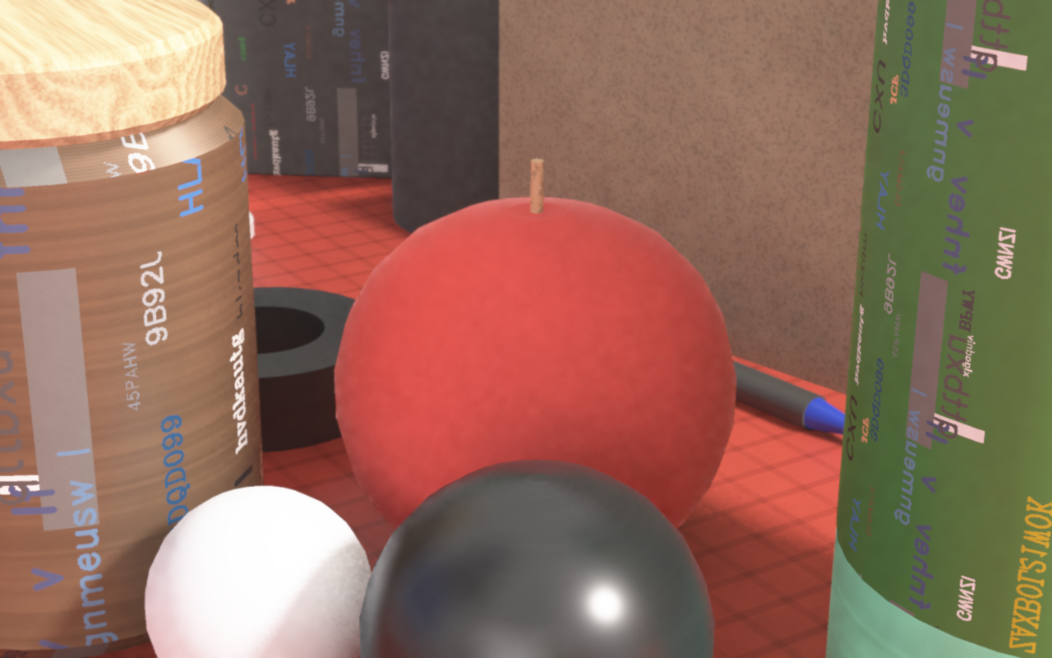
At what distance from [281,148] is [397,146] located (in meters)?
0.073

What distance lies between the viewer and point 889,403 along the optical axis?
0.851 feet

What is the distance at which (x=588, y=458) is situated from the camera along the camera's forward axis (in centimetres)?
31.4

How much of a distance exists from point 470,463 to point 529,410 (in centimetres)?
1.5

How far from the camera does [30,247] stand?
289 millimetres

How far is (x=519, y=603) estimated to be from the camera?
25.2 centimetres

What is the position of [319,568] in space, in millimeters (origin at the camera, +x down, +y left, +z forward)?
(40, 35, 291)

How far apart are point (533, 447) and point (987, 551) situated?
0.296 ft

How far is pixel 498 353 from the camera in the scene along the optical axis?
31.2 cm

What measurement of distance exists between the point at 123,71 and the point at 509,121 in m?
0.222

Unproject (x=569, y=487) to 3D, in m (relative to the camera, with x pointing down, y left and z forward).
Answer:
(0.024, -0.007, 0.267)

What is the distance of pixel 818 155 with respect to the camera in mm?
427

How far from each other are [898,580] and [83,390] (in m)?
0.140

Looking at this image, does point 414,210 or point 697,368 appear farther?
point 414,210

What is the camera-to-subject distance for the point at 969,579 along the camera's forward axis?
0.831 ft

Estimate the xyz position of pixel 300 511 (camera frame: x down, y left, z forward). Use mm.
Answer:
(31, 39, 298)

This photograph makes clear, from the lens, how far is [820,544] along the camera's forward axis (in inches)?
14.45

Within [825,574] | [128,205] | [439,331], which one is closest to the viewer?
[128,205]

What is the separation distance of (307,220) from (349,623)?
0.957ft

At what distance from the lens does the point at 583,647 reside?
0.251 m

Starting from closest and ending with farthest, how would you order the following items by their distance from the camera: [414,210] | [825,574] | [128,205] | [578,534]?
[578,534] → [128,205] → [825,574] → [414,210]

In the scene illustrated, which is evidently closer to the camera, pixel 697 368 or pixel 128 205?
pixel 128 205
